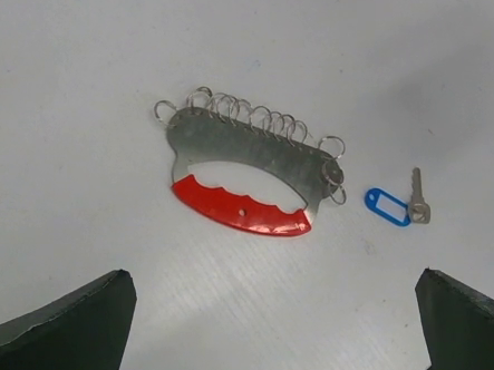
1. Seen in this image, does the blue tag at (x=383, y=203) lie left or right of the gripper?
Right.
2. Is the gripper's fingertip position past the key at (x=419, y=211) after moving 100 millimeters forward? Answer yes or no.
No.
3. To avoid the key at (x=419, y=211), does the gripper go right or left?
Left.
